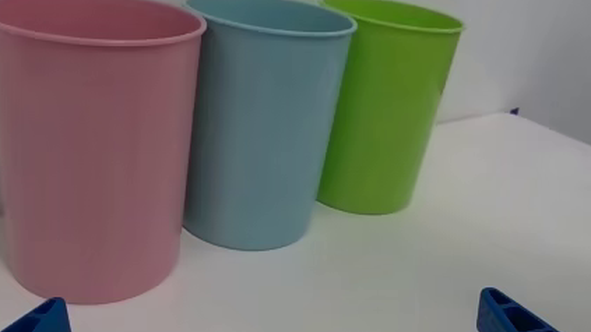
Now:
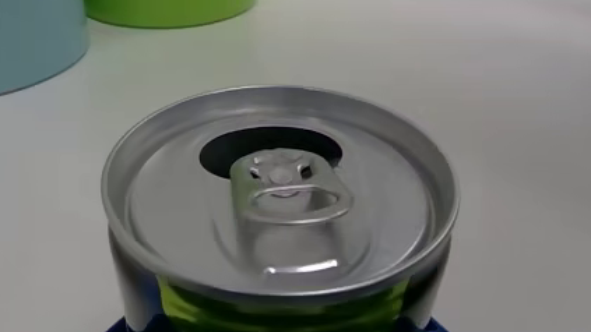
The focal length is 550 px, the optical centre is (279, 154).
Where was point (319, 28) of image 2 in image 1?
[454, 232]
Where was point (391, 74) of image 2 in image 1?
[501, 282]
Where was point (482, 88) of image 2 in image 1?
[559, 306]
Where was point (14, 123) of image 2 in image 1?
[281, 272]
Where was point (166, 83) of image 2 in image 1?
[362, 260]
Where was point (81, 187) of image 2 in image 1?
[327, 325]
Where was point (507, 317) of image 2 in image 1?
out of view
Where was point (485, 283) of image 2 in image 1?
out of view
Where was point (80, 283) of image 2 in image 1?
out of view
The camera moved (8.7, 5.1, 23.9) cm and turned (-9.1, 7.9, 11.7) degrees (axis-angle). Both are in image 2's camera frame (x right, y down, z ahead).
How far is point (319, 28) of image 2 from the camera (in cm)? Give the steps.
In image 1: (454, 232)
Lens distortion: small
Corrected for the turn = (454, 232) rotated by (9.1, -7.9, -11.7) degrees = (376, 115)
Disparity in y = 115 - 28 = 87 px
Pixels from centre = 115 - 154 = -39 px
Depth = (focal length * move down - pixels from centre * move ahead) / disparity = (550 * 5.1 - (-39) * 23.9) / 87 = (2805 - (-932.1)) / 87 = 3737.1 / 87 = 43.0 cm
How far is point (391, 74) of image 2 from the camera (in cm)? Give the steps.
In image 1: (501, 282)
Lens distortion: small
Corrected for the turn = (501, 282) rotated by (9.1, -7.9, -11.7) degrees = (425, 152)
Disparity in y = 152 - 74 = 78 px
Pixels from centre = 152 - 154 = -2 px
Depth = (focal length * move down - pixels from centre * move ahead) / disparity = (550 * 5.1 - (-2) * 23.9) / 78 = (2805 - (-47.8)) / 78 = 2852.8 / 78 = 36.6 cm
